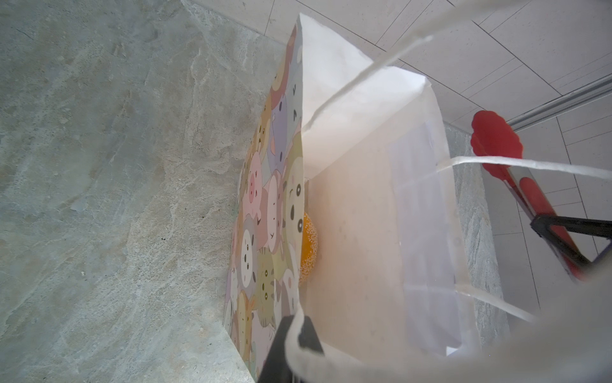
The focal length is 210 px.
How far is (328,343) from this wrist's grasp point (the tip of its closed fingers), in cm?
22.0

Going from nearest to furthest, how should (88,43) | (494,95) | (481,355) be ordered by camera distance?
(481,355) < (88,43) < (494,95)

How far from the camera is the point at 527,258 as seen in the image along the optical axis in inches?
24.62

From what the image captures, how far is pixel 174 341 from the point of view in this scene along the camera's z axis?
277 millimetres

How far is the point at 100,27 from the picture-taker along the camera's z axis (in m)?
0.321

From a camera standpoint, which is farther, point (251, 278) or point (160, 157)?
point (160, 157)

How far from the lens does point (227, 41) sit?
1.340 feet

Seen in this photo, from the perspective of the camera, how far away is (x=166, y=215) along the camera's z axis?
0.304m

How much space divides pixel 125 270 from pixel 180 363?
132 mm

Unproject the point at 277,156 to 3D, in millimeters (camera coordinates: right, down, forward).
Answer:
(-14, -27, 142)

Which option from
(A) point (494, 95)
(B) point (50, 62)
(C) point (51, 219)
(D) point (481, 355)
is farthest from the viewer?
(A) point (494, 95)

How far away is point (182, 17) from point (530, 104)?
92.0 cm

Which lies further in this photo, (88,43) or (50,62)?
(88,43)

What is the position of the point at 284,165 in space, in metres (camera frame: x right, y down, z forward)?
(-0.008, -0.019, 0.126)

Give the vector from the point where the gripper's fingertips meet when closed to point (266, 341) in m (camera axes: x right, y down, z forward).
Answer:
(-0.019, 0.030, 0.037)

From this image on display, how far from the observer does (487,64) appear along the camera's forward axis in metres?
0.534

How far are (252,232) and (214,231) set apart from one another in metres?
0.156

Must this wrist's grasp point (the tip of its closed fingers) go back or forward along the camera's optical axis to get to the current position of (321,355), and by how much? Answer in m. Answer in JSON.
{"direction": "back", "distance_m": 0.026}

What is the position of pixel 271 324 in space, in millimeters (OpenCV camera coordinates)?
(-16, 68, 125)

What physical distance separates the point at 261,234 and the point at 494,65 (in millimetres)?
721

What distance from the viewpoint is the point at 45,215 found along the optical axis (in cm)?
25.1

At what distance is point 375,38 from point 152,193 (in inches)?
22.07

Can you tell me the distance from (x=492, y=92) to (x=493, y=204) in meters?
0.331

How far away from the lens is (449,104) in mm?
660

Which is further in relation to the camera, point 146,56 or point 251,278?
point 146,56

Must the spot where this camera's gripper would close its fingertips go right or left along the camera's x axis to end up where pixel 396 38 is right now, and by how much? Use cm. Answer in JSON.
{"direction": "right", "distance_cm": 23.2}

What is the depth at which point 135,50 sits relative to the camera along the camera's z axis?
335mm
